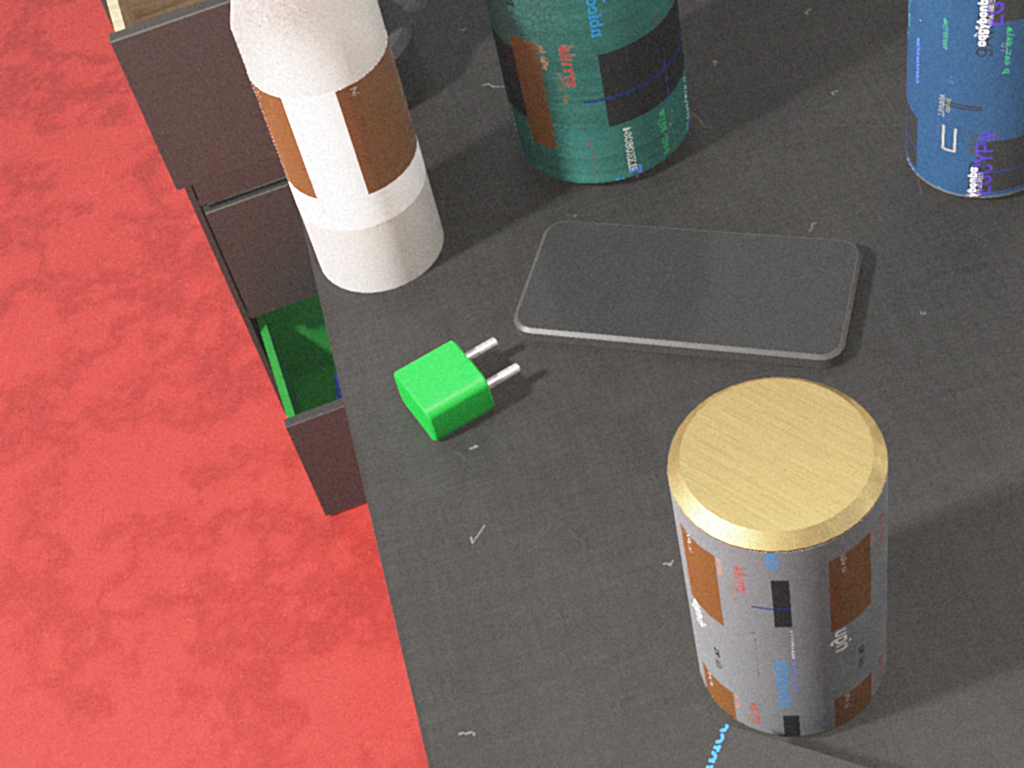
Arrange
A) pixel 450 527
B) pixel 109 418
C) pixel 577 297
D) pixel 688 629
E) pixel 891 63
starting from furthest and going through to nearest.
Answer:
1. pixel 109 418
2. pixel 891 63
3. pixel 577 297
4. pixel 450 527
5. pixel 688 629

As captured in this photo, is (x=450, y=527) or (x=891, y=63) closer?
(x=450, y=527)

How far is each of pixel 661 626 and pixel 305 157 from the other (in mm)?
248

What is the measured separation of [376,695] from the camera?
152.2 centimetres

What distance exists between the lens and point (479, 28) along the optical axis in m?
0.842

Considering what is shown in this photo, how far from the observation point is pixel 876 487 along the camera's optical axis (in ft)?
1.530

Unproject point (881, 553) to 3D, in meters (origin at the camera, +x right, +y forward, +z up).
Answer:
(0.115, 0.492, -0.053)

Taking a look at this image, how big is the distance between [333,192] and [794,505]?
0.294 m

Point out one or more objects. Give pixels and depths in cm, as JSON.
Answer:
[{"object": "can", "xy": [784, 551], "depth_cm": 46.0}]

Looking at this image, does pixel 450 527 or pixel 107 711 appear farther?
pixel 107 711

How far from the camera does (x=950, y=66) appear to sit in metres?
0.647

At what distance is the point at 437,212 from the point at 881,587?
0.310 m

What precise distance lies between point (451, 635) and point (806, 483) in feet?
0.604

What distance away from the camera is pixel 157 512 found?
1.717 m

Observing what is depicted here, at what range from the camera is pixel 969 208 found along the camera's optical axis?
696mm

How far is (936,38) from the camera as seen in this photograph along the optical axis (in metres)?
0.643

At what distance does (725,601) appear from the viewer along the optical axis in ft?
1.615

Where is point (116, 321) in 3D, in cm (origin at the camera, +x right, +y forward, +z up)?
(-48.0, 192.4, 7.6)
